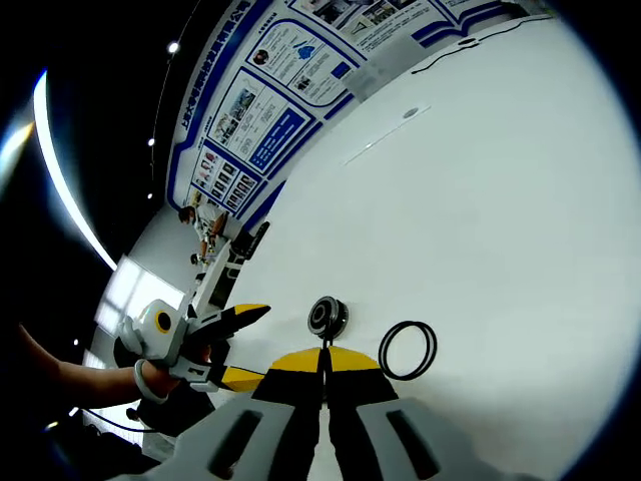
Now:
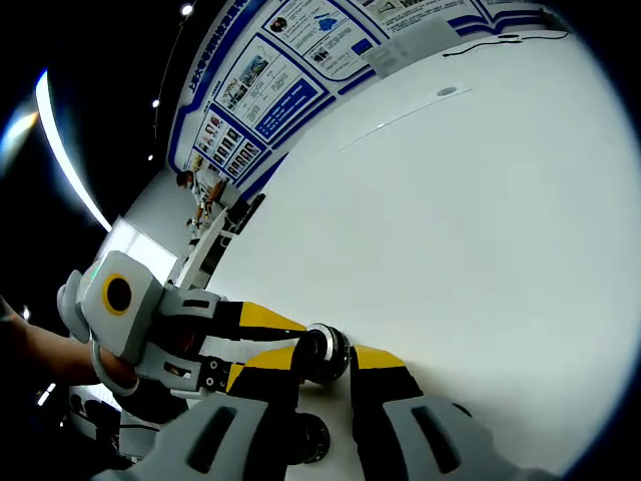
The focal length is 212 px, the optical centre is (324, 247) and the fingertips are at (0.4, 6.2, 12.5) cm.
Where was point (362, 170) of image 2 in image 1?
[350, 190]
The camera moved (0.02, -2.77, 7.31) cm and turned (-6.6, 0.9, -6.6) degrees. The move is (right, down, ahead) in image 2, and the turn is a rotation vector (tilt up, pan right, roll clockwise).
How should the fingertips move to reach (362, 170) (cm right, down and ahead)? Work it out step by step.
Same point in image 1: (350, 190)
Lens distortion: small
Corrected for the turn = (350, 190) rotated by (6.6, -0.9, 6.6) degrees = (356, 166)
Parallax in x = 356 - 362 = -6 px, too small to triangulate
Depth ≈ 27.8 cm
Right of the camera ≈ 5.2 cm
Down from the camera ≈ -10.7 cm
From the fingertips = (right, down, depth) - fingertips = (5.2, -10.7, 27.8) - (0.4, 6.2, 12.5) = (4.8, -16.9, 15.3) cm
Between the fingers? no
